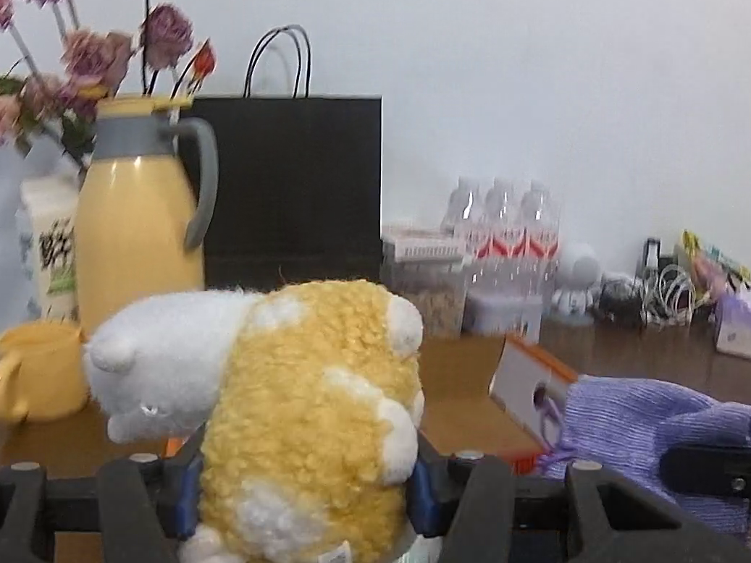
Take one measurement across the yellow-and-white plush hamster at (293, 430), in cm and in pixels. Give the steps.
True span ≈ 4.7 cm
Edges: (209, 420), (416, 446)
Apparent span = √((416 - 209)² + (446 - 420)²) = 209 px
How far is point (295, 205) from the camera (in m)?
0.666
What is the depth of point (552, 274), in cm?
81.2
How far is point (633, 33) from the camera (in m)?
0.773
